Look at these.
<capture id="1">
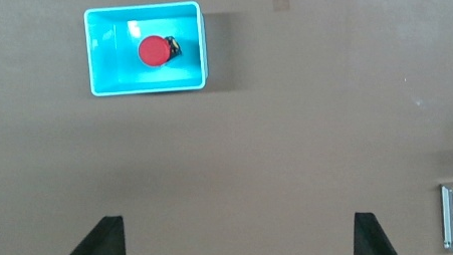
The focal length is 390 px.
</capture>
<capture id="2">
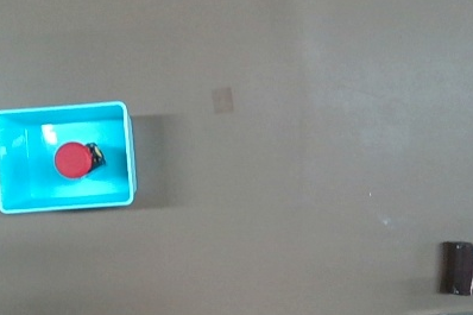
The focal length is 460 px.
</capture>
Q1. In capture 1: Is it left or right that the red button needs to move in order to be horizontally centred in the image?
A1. Right.

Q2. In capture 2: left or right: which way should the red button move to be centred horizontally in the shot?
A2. Right.

